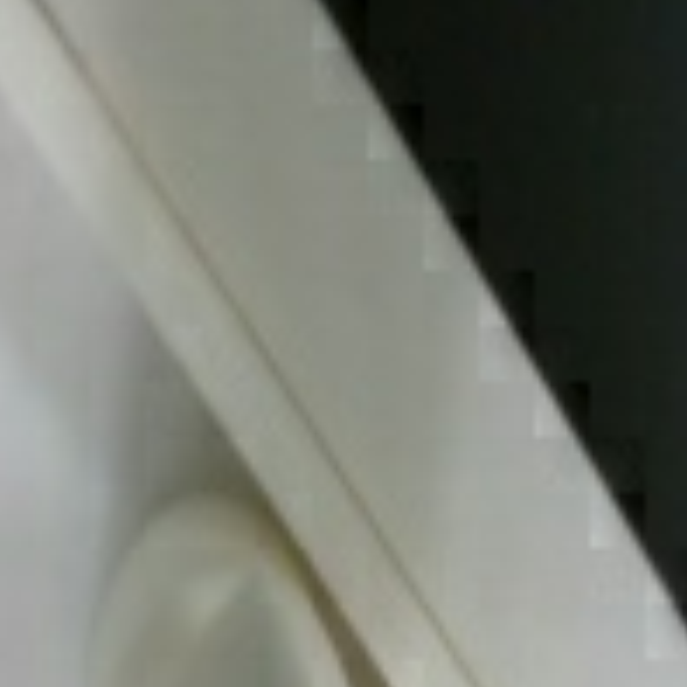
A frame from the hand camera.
### How far away from the viewer does pixel (621, 461) sit (cm)? Roughly is fine. Just the number.
16

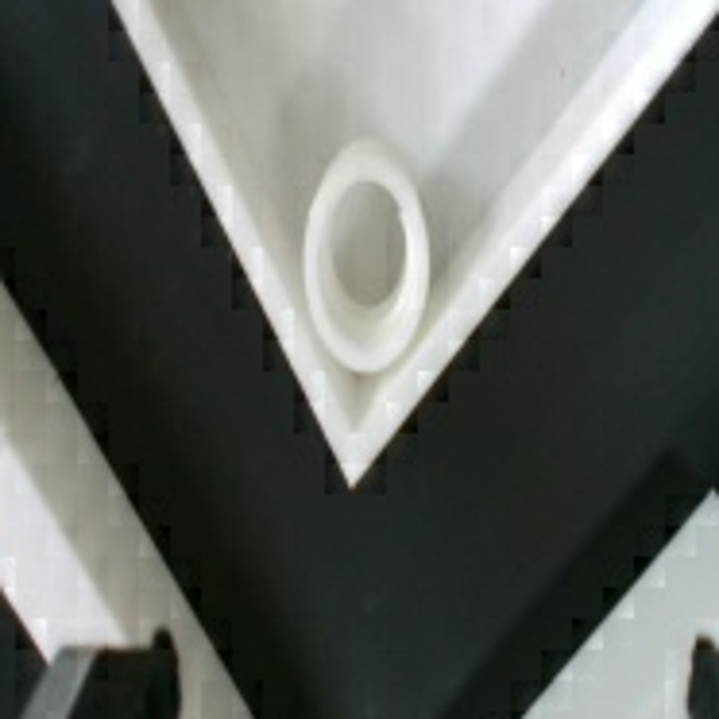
### How far away from the viewer does pixel (210, 407) sit (cm)? Roughly is fine. Just the number.
19

